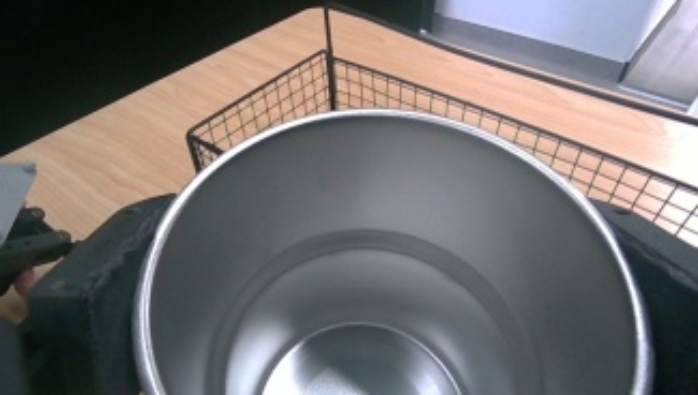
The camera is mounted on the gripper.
Q1. please estimate depth for the surface at x=192, y=297
In cm, please.
A1. 8.0 cm.

Q2. Locate the cup and estimate the distance from the camera (cm).
A2. x=389, y=290, 10.9 cm

Q3. Report the depth value at the surface at x=694, y=222. In cm, please.
A3. 34.5 cm.

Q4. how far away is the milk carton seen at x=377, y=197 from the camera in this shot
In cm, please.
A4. Not found.

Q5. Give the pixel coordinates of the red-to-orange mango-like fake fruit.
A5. No red-to-orange mango-like fake fruit visible.

